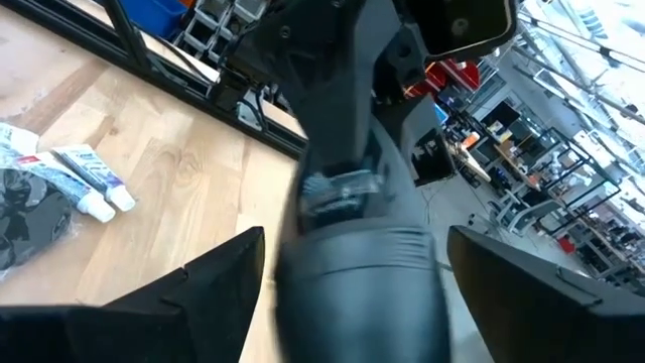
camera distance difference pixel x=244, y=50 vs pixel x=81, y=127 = 13 centimeters.
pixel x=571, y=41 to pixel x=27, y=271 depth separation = 439 centimeters.
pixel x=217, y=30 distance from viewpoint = 198 centimeters.
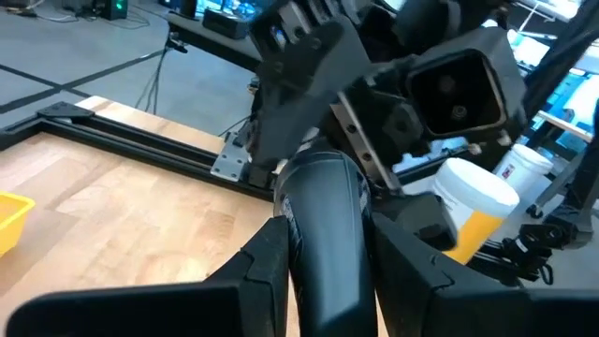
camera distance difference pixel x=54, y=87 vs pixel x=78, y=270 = 192 centimeters.
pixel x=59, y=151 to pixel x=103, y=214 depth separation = 7 centimeters.
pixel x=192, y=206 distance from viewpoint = 48 centimeters.
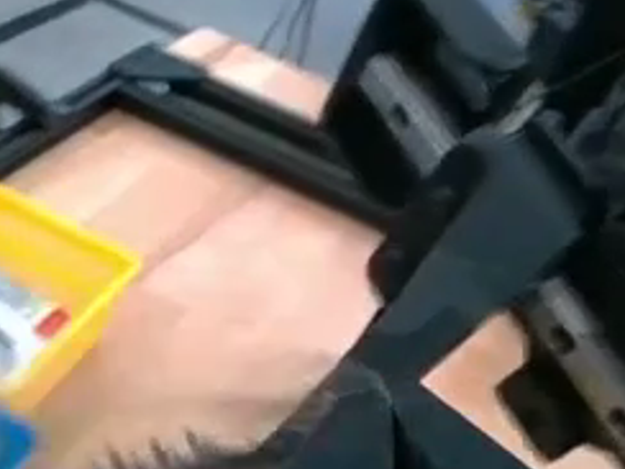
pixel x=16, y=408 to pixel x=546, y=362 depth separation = 19 centimeters.
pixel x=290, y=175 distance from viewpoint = 62 centimeters.
